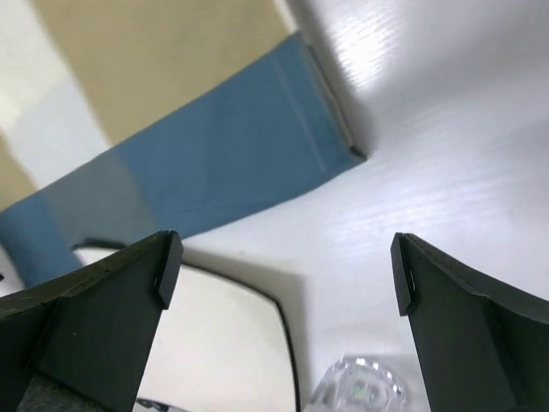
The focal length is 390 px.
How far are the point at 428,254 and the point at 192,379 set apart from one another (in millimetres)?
375

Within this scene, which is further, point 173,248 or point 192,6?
point 192,6

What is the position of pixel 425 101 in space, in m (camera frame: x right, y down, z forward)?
(0.075, -0.052, 0.186)

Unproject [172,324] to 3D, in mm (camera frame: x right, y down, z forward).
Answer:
(-99, 115, 391)

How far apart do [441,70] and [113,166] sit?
0.243 m

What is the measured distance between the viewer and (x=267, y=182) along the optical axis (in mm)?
243

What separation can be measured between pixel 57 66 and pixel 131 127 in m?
0.072

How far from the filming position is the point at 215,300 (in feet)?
1.118

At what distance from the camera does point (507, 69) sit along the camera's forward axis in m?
0.163

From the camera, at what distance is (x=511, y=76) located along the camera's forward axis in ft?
0.538

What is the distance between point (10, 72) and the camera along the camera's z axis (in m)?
0.314

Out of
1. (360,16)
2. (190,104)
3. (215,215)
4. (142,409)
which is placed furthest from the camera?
(142,409)

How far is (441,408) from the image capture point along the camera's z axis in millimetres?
105

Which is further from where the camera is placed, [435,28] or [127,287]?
[435,28]

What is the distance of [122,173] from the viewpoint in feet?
1.002

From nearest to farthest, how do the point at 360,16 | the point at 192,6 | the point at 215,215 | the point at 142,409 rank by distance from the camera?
1. the point at 360,16
2. the point at 192,6
3. the point at 215,215
4. the point at 142,409

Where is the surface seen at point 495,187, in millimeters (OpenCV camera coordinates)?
(113, -9, 190)

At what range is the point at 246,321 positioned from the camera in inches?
13.13

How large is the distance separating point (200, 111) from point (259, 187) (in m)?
0.060

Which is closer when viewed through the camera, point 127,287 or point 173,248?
point 127,287

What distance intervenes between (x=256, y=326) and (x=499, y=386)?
0.270 metres

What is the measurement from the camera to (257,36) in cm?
20.2

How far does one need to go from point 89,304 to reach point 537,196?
19.6 centimetres
